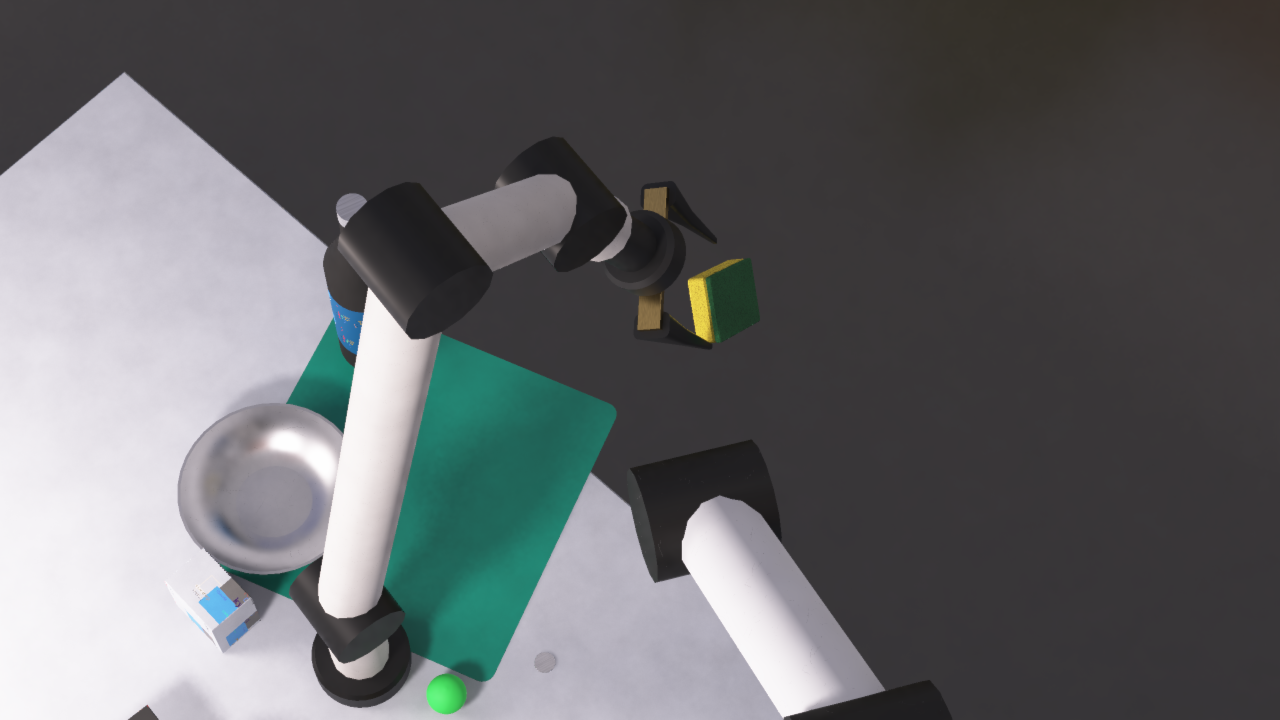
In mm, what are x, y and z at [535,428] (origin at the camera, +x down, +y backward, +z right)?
(72, -2205, -110)

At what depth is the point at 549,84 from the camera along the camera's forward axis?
325.0cm

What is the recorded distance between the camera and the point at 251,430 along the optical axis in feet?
7.10

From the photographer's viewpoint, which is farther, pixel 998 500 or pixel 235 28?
pixel 235 28

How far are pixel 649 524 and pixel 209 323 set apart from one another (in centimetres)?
84.3

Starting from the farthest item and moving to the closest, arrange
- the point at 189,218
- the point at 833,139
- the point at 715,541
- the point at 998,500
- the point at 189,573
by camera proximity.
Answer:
the point at 833,139 > the point at 998,500 > the point at 189,218 > the point at 189,573 > the point at 715,541

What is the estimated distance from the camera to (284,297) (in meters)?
2.25

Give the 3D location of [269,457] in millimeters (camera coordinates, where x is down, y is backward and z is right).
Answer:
(101, -2174, -386)

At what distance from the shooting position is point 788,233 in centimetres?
316.2

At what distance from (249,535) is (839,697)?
36.40 inches

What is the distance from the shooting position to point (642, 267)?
1.77 metres

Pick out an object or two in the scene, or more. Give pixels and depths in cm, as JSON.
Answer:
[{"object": "sponge", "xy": [724, 300], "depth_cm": 191.2}, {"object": "coin", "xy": [544, 662], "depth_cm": 210.1}]

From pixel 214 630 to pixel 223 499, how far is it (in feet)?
0.57

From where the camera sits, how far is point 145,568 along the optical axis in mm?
2125

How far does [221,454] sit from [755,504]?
0.79m

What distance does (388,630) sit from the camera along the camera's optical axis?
1924mm

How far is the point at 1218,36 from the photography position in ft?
10.96

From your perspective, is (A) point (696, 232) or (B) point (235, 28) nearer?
(A) point (696, 232)
